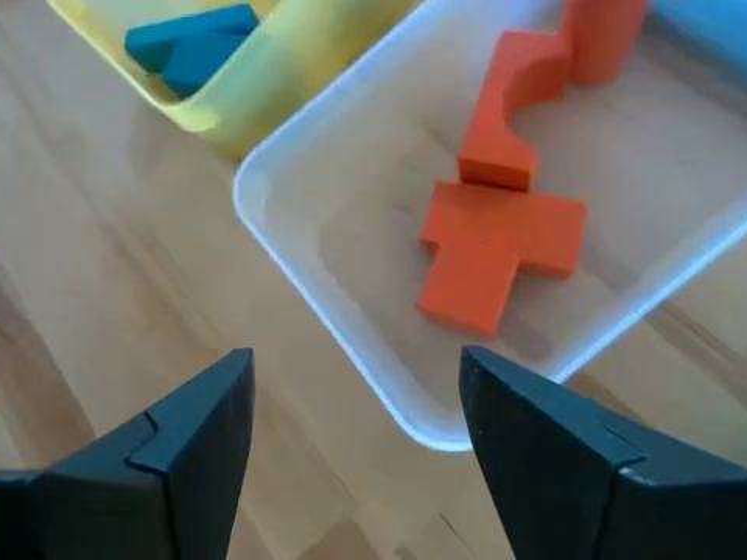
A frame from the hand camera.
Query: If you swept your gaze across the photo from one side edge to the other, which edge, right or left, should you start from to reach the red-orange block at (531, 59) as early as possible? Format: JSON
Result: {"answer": "right"}
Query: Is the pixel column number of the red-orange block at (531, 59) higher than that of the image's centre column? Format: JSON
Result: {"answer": "yes"}
